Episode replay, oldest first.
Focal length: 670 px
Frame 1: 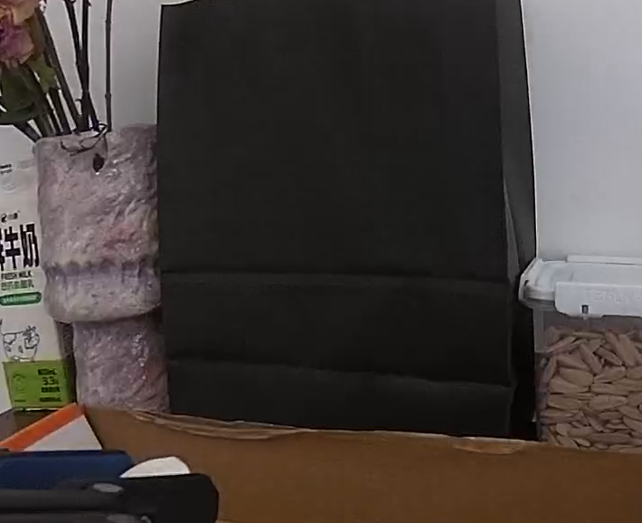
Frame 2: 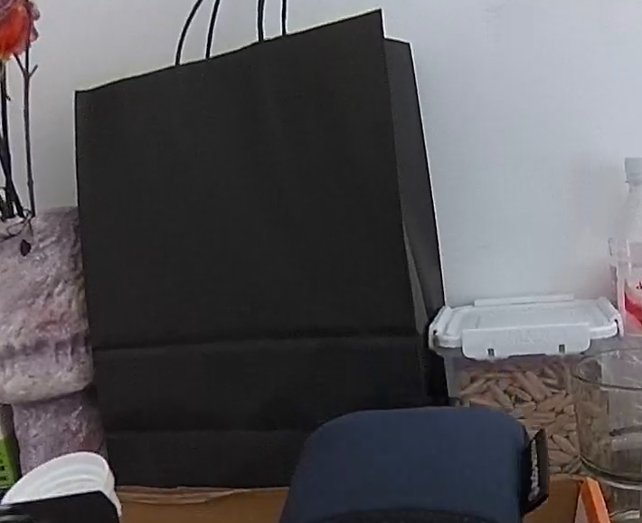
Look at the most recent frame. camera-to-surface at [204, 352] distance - 46 cm
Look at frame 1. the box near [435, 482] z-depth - 30 cm
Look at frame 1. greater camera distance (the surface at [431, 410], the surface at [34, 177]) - the surface at [34, 177]
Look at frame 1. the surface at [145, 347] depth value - 53 cm
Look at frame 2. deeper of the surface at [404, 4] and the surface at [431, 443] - the surface at [404, 4]
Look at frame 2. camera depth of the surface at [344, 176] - 41 cm
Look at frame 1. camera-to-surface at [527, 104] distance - 42 cm
